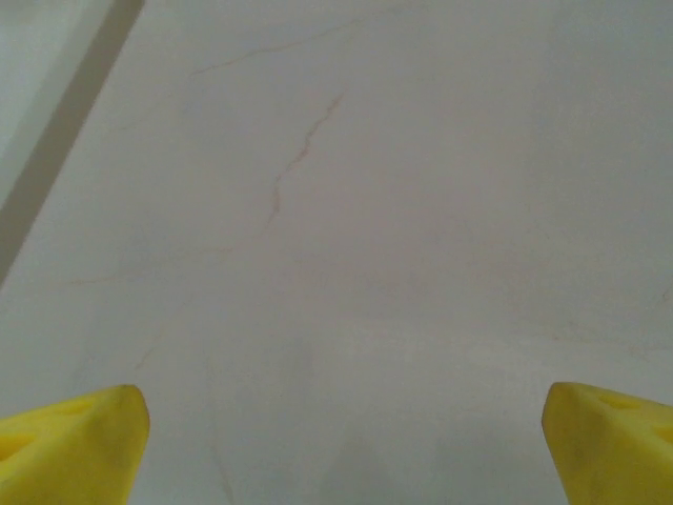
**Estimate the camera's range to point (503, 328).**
about 17.1 centimeters

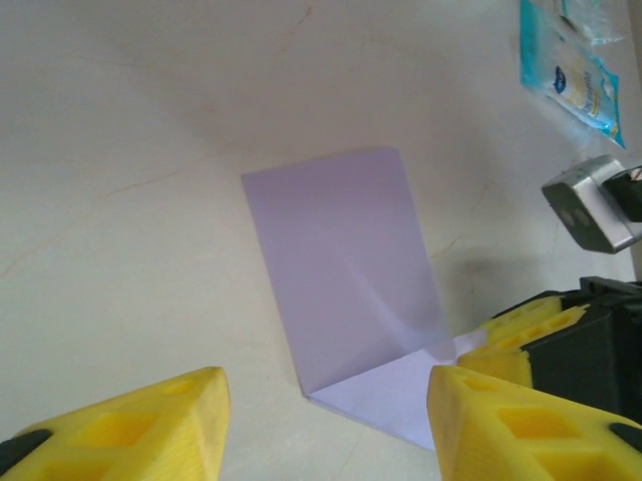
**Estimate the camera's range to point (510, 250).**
about 28.4 centimeters

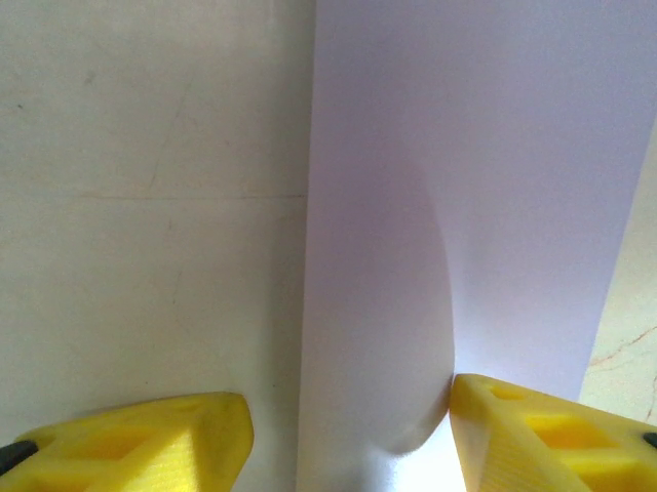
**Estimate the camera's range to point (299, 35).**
about 6.9 centimeters

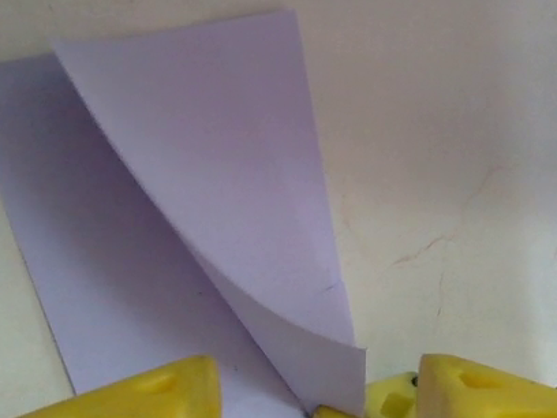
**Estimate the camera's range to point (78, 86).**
about 13.4 centimeters

